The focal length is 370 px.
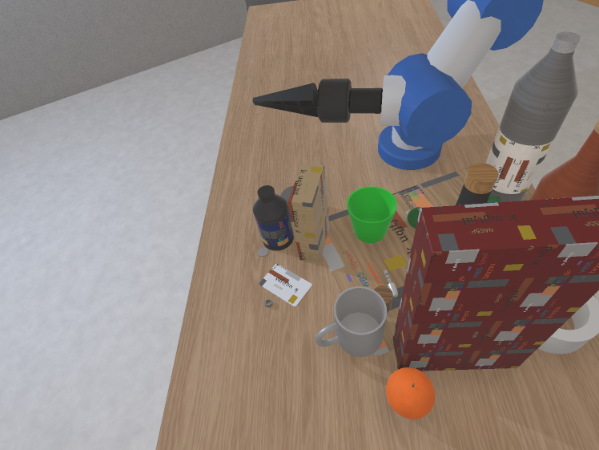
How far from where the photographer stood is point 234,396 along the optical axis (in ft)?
1.844

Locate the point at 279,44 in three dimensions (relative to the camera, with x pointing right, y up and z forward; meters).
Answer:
(-0.070, 0.622, 1.280)

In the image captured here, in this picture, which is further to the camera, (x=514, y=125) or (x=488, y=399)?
(x=514, y=125)

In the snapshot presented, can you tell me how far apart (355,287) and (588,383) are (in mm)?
351

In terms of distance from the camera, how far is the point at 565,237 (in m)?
0.307

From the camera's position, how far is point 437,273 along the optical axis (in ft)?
1.108

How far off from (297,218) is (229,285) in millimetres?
196

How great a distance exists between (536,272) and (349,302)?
29.7cm

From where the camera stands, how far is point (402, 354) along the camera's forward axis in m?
0.504

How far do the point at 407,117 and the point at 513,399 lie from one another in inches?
17.41

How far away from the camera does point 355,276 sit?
66.9 cm

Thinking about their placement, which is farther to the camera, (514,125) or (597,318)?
(514,125)

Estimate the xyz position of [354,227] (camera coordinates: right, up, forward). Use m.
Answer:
(0.104, -0.005, 0.695)

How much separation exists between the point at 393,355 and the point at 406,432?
0.106 meters

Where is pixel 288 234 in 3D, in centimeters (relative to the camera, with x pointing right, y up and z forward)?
(-2.0, -1.9, 70.8)

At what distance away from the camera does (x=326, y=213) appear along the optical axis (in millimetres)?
694

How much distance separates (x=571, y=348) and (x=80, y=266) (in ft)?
6.783

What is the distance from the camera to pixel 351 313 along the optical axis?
619mm

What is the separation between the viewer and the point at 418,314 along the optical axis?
1.328 feet

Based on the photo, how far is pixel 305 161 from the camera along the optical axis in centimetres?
88.2
